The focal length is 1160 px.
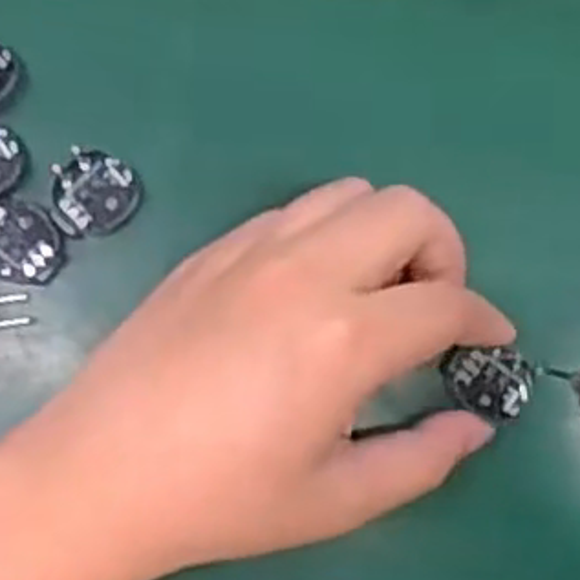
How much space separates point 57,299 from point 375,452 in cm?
11.5

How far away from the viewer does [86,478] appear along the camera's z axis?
32.1 cm

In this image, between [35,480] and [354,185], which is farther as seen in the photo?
[354,185]

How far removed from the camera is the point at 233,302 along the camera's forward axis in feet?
1.089

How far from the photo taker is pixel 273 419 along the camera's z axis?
12.48 inches

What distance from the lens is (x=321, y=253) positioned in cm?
32.9

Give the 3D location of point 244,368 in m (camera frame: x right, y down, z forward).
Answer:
(-0.013, 0.022, 0.319)

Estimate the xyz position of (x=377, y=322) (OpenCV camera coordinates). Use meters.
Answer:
(0.024, 0.009, 0.321)

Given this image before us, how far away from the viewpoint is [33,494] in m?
0.319

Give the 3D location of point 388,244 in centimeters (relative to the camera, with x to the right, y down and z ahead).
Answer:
(2.9, -1.3, 34.0)

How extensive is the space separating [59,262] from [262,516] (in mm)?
111

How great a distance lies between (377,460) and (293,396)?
4.8 cm

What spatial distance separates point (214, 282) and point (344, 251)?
3.9cm

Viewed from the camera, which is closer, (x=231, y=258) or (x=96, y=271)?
(x=231, y=258)

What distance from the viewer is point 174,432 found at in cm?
32.1

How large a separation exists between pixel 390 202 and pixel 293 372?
62 millimetres

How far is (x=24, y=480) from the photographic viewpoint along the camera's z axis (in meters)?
0.321

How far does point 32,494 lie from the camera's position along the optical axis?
1.048ft

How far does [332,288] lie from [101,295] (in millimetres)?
89

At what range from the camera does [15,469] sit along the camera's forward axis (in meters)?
0.323

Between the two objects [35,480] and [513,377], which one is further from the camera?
[513,377]
